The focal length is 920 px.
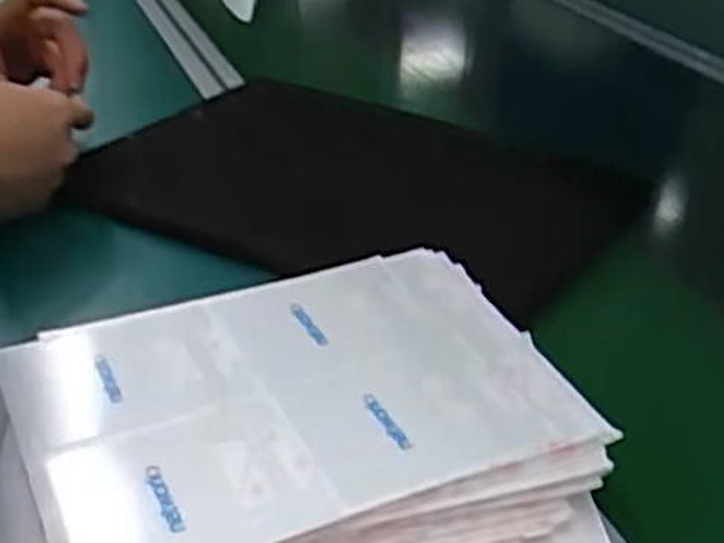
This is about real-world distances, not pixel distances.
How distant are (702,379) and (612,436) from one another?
45.6 cm

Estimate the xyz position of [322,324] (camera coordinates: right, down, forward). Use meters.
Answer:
(-0.018, 0.025, 0.424)

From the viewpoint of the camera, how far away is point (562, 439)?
0.352 m

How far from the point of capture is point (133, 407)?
37.6 cm

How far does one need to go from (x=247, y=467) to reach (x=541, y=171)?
44.6 cm

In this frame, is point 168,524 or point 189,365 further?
point 189,365

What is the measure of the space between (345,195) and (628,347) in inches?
10.52

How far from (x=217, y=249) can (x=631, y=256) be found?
0.342m

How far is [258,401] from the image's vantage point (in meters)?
0.373

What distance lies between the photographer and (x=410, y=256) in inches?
18.91

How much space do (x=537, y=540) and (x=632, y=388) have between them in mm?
470

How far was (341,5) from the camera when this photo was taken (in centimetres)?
200.9

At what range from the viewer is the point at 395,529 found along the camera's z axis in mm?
329

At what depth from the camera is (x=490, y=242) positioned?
29.85 inches

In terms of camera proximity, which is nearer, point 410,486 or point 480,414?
point 410,486

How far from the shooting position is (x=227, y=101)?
0.754m

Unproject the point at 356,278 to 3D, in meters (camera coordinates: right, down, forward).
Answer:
(-0.003, 0.004, 0.459)

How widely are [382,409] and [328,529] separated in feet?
0.209

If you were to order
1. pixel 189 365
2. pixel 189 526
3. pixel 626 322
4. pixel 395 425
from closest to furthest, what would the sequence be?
pixel 189 526 → pixel 395 425 → pixel 189 365 → pixel 626 322

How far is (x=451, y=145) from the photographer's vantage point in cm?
71.5

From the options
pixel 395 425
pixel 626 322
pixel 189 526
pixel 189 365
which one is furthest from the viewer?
pixel 626 322

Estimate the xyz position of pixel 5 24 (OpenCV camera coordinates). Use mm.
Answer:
(-256, -176, 696)

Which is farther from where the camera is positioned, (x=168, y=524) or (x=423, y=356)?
(x=423, y=356)
